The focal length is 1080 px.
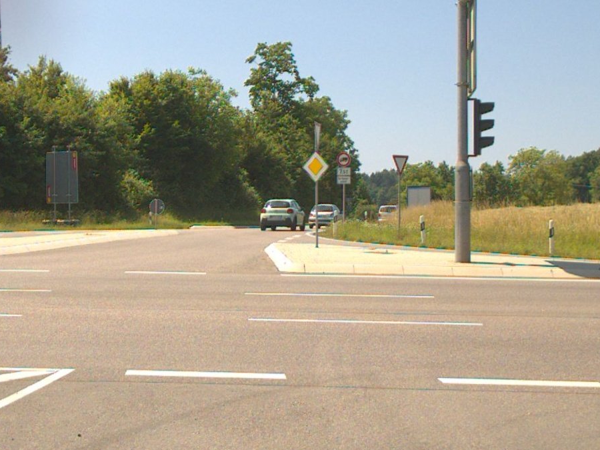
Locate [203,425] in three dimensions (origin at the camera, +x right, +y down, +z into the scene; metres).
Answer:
(-0.69, 1.36, 7.66)

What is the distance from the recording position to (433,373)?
10.4m

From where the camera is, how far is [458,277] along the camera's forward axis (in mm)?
21668

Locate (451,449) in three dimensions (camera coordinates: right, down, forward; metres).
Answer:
(0.98, 1.39, 7.17)

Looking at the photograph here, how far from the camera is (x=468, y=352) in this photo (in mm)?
11776

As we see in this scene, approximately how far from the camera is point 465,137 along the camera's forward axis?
77.5 feet

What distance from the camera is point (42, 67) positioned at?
72016 millimetres

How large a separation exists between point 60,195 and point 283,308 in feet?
149

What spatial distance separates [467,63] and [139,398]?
1652cm

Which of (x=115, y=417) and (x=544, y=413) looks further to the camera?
(x=544, y=413)

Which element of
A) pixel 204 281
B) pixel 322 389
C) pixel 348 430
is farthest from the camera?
pixel 204 281

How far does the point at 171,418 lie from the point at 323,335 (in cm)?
519

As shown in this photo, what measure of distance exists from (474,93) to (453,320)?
10318 millimetres

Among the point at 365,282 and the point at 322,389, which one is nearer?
the point at 322,389

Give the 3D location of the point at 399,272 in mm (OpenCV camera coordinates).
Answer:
(2020, 923, 22302)

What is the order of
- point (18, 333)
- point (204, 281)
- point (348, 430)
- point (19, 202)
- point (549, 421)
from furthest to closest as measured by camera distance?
point (19, 202), point (204, 281), point (18, 333), point (549, 421), point (348, 430)

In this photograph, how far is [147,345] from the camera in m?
11.5

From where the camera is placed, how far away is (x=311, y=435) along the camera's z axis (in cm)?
747

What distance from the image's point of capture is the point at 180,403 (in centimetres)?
851

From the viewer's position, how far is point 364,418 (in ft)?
26.8

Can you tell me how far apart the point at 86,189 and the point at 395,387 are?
63451mm

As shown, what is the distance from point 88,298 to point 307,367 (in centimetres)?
674

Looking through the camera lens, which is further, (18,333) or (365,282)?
(365,282)
